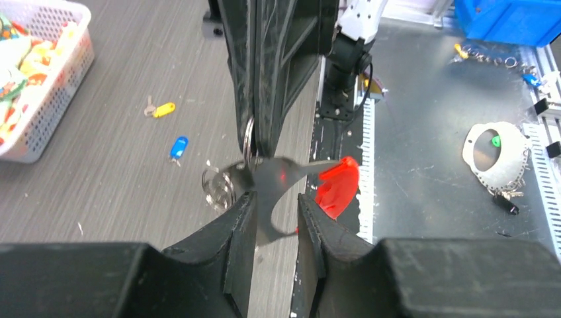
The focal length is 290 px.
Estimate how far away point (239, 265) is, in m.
0.09
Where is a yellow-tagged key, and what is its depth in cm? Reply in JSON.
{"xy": [166, 108], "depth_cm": 59.2}
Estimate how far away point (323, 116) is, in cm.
60.8
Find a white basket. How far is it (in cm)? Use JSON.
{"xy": [42, 14], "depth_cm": 58.0}
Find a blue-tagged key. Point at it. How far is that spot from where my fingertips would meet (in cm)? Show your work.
Where the fingertips would meet: at (275, 195), depth ≈ 14.9 cm
Blue-tagged key: at (178, 149), depth ≈ 55.3 cm
Ahead = object depth - fingertip depth = 55.3 - 14.9 = 40.4 cm
Right of the fingertips ≈ -19.5 cm
Down from the fingertips ≈ -4.0 cm
Total distance = √(ahead² + right² + down²) = √(40.4² + (-19.5)² + (-4.0)²) = 45.0 cm
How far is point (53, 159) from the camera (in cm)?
53.2
